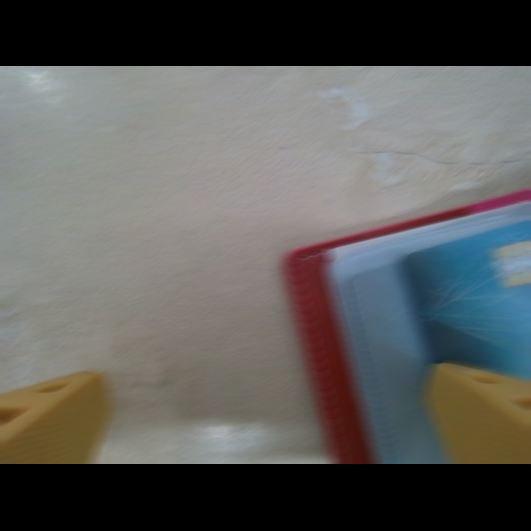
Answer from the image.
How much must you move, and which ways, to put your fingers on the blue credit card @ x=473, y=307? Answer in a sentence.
Expressed in the hand's own frame, the displacement to the blue credit card @ x=473, y=307 is 58 mm to the right, 22 mm up and 6 mm forward.
